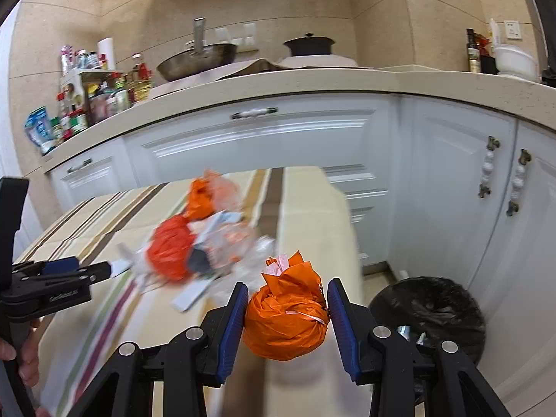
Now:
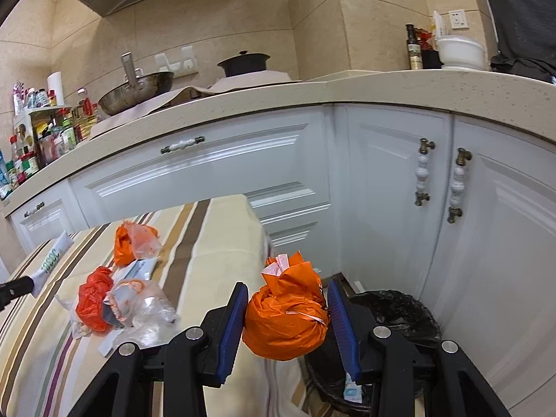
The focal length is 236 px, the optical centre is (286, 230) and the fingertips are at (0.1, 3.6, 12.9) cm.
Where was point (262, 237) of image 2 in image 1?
[347, 206]
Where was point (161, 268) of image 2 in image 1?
[246, 223]
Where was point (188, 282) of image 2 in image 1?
[282, 237]
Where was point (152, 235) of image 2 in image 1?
[234, 190]
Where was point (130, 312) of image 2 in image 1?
[231, 258]
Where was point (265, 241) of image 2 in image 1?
[348, 210]
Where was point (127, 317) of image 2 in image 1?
[227, 263]
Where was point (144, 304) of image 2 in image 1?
[256, 248]
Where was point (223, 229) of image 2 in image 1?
[308, 194]
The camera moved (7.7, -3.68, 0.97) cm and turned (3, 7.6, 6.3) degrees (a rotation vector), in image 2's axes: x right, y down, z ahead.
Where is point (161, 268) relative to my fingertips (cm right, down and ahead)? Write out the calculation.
In image 1: (246, 223)
Lens distortion: too large to triangulate
Depth ≈ 28.4 cm
Right of the camera ≈ -17.0 cm
Down from the camera ≈ 5.2 cm
From the fingertips = (right, down, depth) - fingertips = (-17.0, 5.2, 28.4) - (0.1, 3.6, 12.9) = (-17.1, 1.6, 15.5) cm
Between the fingers? no
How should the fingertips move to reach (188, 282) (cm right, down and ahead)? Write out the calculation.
In image 1: (282, 237)
Lens distortion: too large to triangulate
Depth ≈ 25.6 cm
Right of the camera ≈ -11.6 cm
Down from the camera ≈ 6.1 cm
From the fingertips = (right, down, depth) - fingertips = (-11.6, 6.1, 25.6) - (0.1, 3.6, 12.9) = (-11.7, 2.5, 12.7) cm
Between the fingers? no
